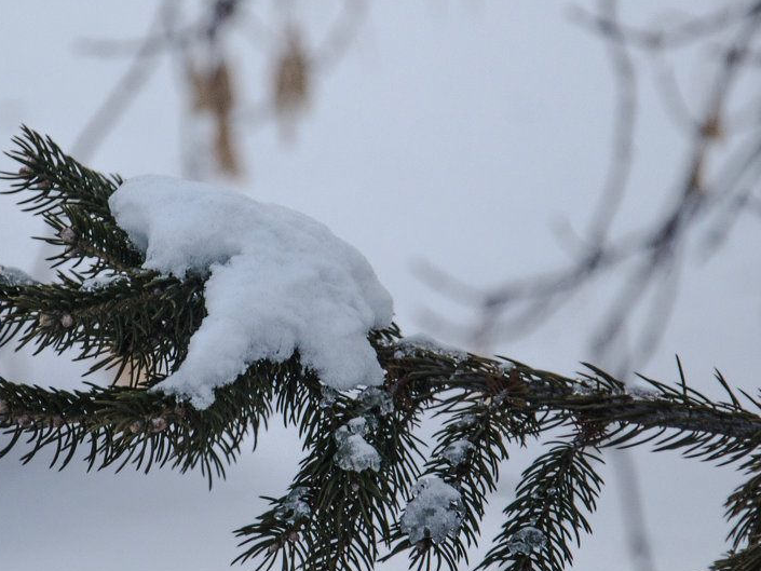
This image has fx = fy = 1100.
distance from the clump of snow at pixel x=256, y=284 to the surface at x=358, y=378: 5.1 centimetres
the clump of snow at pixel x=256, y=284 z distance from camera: 40.1 centimetres
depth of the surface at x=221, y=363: 36.5 centimetres
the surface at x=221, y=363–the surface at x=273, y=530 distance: 6.4 centimetres
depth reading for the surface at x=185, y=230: 40.6 centimetres
